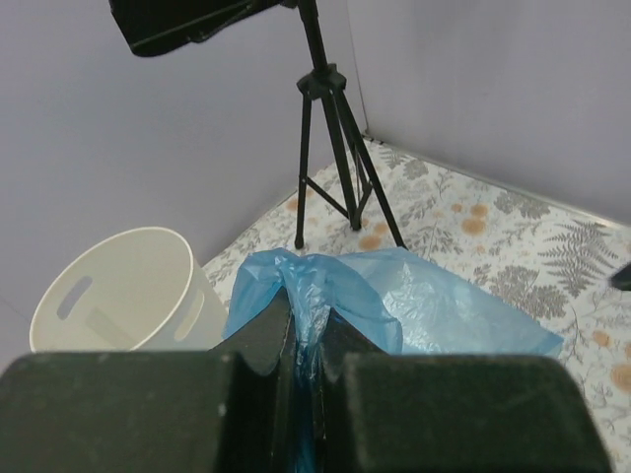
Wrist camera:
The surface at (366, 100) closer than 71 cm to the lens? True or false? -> False.
